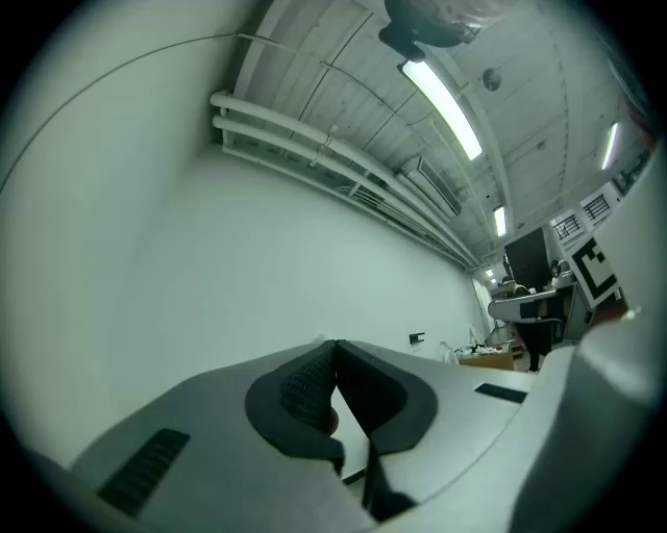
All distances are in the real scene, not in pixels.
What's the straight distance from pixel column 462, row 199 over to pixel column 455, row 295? 1.92m
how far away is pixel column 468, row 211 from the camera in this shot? 2.47m
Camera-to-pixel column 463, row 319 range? 2.62m
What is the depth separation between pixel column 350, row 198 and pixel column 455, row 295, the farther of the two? 1.06m
